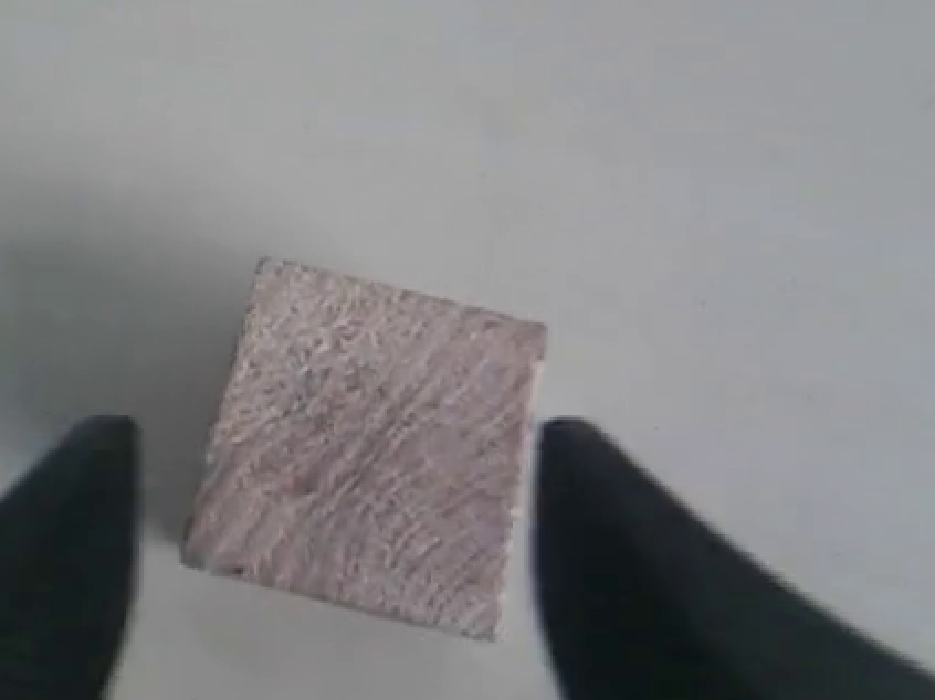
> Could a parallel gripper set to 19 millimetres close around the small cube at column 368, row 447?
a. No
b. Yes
a
